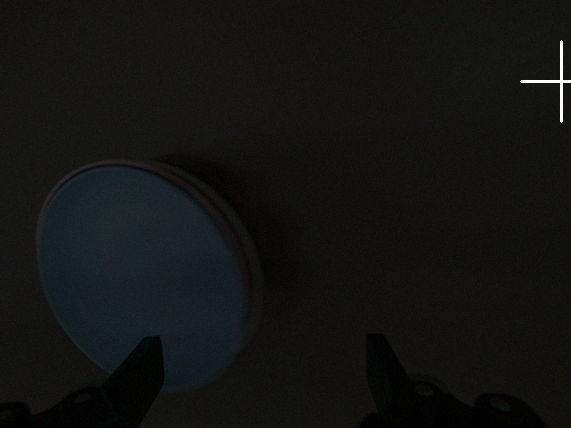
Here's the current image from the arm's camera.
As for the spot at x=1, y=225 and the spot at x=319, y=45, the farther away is the spot at x=1, y=225.
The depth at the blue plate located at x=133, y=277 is 30.7 centimeters.
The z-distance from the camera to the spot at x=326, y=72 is 23.8 centimeters.
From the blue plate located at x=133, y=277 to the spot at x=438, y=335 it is 26.1 centimeters.
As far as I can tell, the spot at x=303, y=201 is 26.9 centimeters from the camera.
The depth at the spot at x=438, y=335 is 26.7 centimeters.
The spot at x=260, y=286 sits 29.2 centimeters from the camera.
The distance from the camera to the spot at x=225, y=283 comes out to 27.8 centimeters.
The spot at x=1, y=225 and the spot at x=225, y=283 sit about 27.9 centimeters from each other.
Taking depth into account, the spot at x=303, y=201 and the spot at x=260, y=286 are 8.3 centimeters apart.
